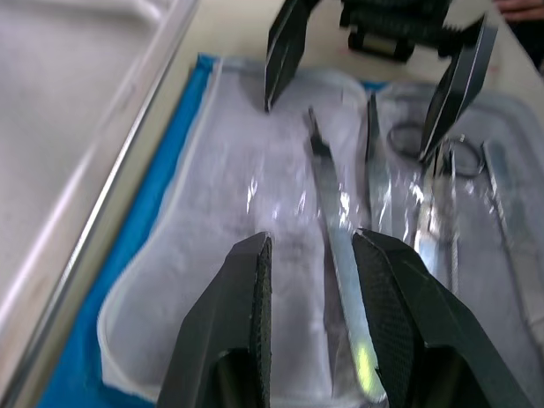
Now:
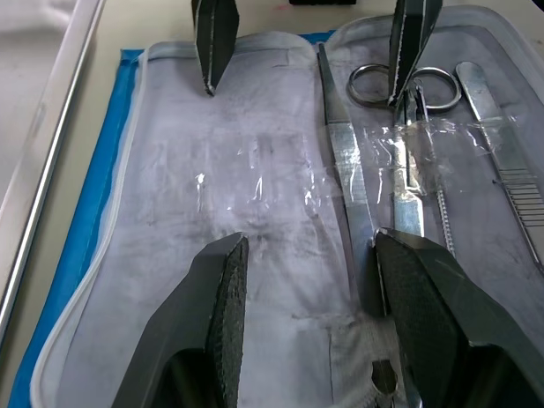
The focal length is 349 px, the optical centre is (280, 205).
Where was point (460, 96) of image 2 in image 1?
[483, 167]
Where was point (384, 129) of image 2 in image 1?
[415, 177]
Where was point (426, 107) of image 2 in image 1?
[454, 169]
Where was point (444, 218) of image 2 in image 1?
[455, 264]
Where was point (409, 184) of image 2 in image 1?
[429, 228]
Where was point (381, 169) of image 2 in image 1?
[407, 210]
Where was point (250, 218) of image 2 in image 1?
[289, 227]
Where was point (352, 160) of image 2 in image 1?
[384, 197]
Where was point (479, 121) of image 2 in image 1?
[494, 190]
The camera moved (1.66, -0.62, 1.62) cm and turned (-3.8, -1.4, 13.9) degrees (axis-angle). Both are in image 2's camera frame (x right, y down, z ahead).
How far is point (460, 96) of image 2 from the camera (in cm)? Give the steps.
In image 1: (483, 167)
Lens distortion: small
Without the rotation = (483, 167) rotated by (3.8, 1.4, -13.9) degrees = (479, 93)
Shift in x = 479 - 460 = 19 px
Pixels from centre = 479 - 280 = 199 px
Depth = (focal length * move right - pixels from centre * move ahead) / shift = (349 * 1.66 - 199 * 1.62) / 19 = (579.34 - 322.38) / 19 = 256.96 / 19 = 13.5 cm
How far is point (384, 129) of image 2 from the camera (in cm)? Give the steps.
In image 1: (415, 177)
Lens distortion: small
Without the rotation = (415, 177) rotated by (3.8, 1.4, -13.9) degrees = (413, 120)
Shift in x = 413 - 384 = 29 px
Pixels from centre = 413 - 280 = 133 px
Depth = (focal length * move right - pixels from centre * move ahead) / shift = (349 * 1.66 - 133 * 1.62) / 29 = (579.34 - 215.46) / 29 = 363.88 / 29 = 12.5 cm
